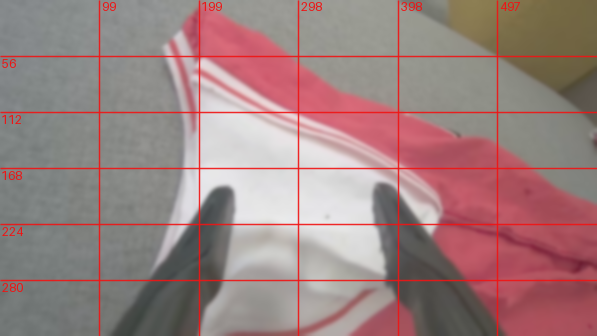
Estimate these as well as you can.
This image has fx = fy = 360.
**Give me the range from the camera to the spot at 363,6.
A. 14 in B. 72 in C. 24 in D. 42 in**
A.

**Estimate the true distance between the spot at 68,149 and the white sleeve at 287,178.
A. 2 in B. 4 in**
B.

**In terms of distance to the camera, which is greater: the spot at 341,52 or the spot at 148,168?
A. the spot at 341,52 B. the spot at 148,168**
A.

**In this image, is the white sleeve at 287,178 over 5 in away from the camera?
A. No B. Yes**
B.

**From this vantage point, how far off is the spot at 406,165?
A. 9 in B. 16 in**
A.

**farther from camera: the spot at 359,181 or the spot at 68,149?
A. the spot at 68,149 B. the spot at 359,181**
B.

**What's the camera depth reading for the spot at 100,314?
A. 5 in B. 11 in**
A.

